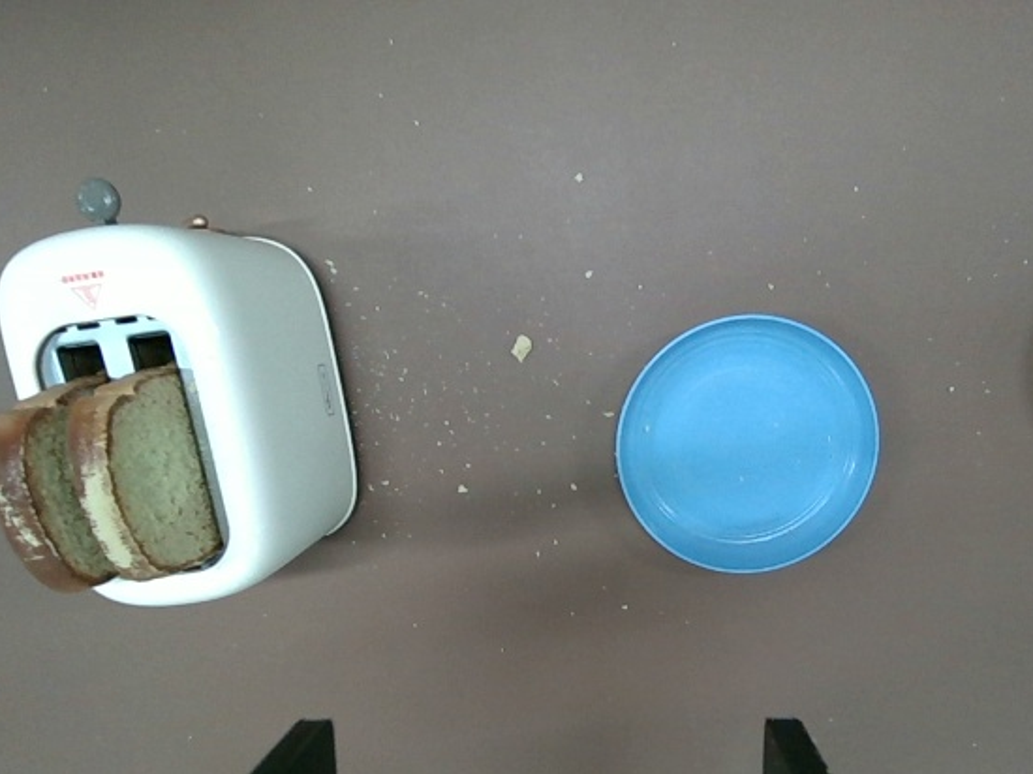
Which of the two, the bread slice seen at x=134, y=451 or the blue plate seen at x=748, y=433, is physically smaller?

bread slice

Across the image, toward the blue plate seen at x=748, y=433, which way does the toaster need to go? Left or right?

right

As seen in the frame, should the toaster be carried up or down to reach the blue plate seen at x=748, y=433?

down

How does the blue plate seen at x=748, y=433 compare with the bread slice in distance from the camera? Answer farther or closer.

farther

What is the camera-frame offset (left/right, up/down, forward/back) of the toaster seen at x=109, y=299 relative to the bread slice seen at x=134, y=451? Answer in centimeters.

left by 3.3, up by 8.4, forward by 2.9

